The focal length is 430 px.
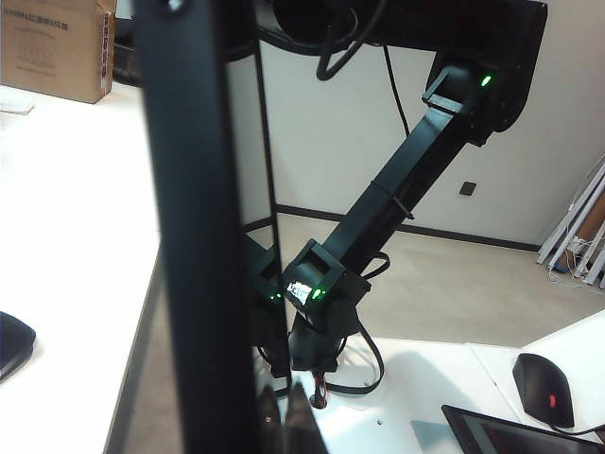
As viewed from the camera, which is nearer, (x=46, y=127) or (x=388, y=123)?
(x=46, y=127)

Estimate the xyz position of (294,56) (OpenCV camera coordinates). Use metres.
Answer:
(-0.076, -0.810, 2.029)

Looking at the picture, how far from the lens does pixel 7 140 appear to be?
0.79m

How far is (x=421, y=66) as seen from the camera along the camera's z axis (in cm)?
210.4

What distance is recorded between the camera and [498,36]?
1.213 ft

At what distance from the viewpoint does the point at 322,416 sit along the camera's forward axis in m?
0.44

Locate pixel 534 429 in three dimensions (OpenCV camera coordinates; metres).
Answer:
(0.232, 0.209, 0.446)

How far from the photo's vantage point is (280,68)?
2.05 metres

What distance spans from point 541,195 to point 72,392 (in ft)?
9.12

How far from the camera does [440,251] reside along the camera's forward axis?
253.7cm

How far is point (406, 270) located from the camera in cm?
221.9

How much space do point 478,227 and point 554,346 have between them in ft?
7.25

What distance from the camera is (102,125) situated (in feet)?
3.19

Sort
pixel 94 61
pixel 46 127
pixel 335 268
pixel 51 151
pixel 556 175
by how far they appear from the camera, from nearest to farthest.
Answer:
pixel 335 268
pixel 51 151
pixel 46 127
pixel 94 61
pixel 556 175

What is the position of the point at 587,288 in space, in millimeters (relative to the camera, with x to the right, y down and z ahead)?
(1704, 374, 2655)

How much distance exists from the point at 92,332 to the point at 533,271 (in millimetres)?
2694

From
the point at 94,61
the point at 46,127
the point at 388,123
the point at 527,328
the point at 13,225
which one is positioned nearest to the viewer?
the point at 13,225

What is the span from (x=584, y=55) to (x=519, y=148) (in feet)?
1.79

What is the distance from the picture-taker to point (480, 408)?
1.695 feet

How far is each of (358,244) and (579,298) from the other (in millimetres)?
2574

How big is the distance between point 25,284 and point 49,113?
61.0 centimetres

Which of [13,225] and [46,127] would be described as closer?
[13,225]

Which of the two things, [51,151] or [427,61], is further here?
[427,61]
